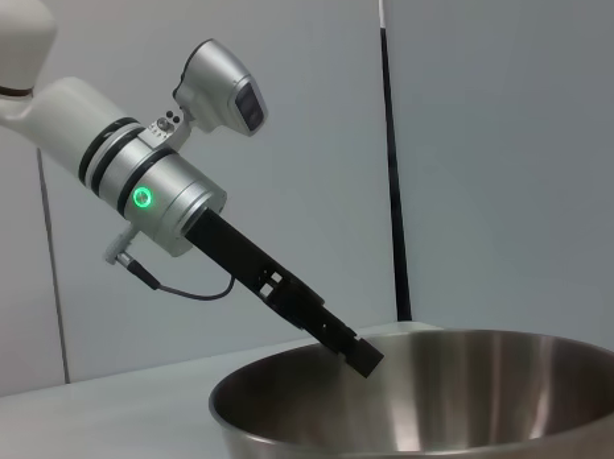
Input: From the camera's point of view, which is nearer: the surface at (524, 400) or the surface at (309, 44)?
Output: the surface at (524, 400)
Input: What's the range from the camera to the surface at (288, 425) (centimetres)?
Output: approx. 48.4 cm
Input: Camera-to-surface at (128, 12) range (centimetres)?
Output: approx. 84.1 cm
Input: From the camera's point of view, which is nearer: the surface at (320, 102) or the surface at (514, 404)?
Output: the surface at (514, 404)
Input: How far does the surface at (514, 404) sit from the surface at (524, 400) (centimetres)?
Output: approx. 0.7 cm
